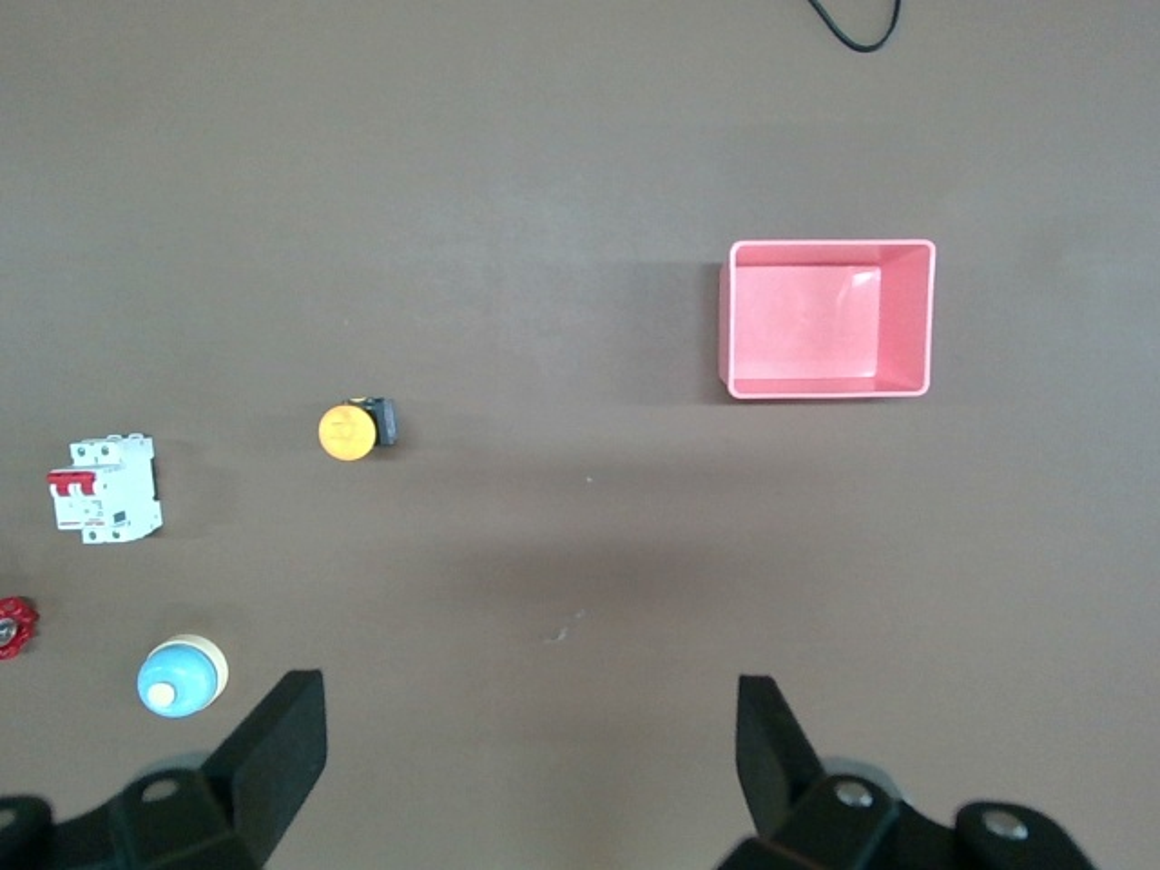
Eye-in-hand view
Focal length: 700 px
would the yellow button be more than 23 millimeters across Yes.
